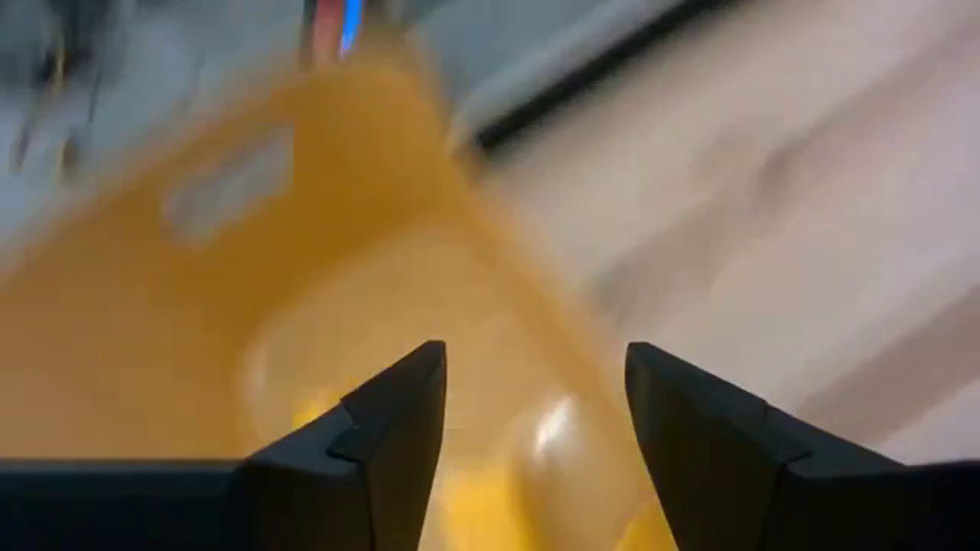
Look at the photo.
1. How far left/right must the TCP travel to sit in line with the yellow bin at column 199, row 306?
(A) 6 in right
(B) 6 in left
B
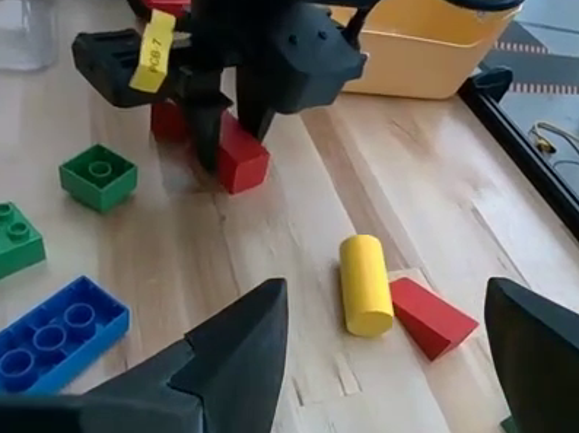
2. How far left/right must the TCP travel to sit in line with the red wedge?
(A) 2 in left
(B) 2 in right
B
